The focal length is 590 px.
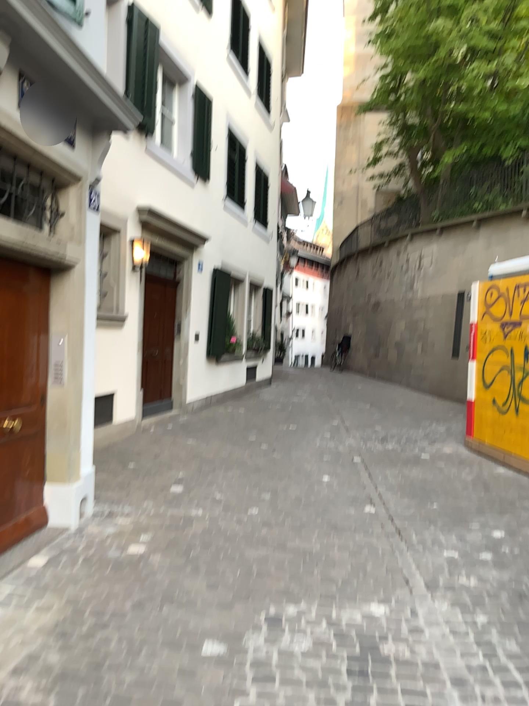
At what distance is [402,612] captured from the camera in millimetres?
3221

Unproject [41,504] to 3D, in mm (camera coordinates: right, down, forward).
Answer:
(-1558, 1067, 4090)

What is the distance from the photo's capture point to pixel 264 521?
15.0 feet

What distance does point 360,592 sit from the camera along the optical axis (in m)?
3.44

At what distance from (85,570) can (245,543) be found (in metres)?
1.10

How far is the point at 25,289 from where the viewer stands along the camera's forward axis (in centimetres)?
378

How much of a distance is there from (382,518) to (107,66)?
4.38 metres

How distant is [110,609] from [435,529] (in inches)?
102

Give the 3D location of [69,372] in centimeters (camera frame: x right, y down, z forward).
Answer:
(-139, 15, 416)

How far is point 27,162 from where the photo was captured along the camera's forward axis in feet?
11.9

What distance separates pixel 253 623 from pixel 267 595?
32 centimetres

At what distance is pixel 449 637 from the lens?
9.78 ft

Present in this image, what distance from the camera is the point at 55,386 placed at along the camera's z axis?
4133 millimetres

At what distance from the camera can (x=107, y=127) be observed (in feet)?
13.9

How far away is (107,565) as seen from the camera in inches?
141

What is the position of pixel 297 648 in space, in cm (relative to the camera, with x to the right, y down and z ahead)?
(15, 142, 281)

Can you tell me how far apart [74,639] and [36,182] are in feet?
8.74
